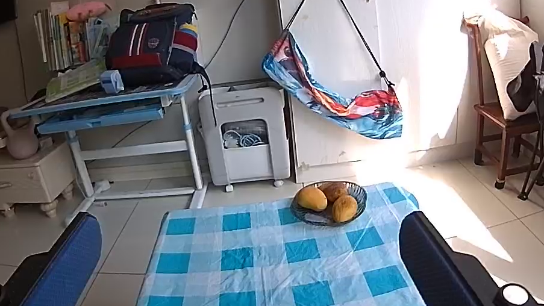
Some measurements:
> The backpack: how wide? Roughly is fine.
Approximately 0.4 meters.
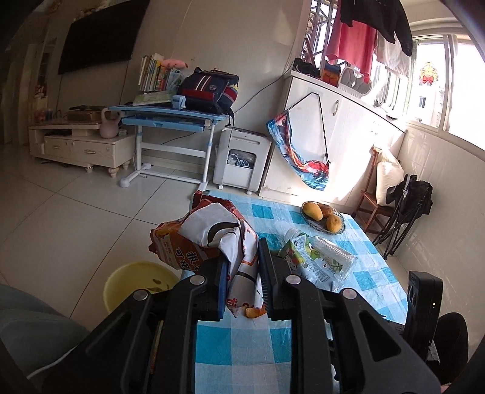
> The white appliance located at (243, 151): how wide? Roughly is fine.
Approximately 0.4 meters.
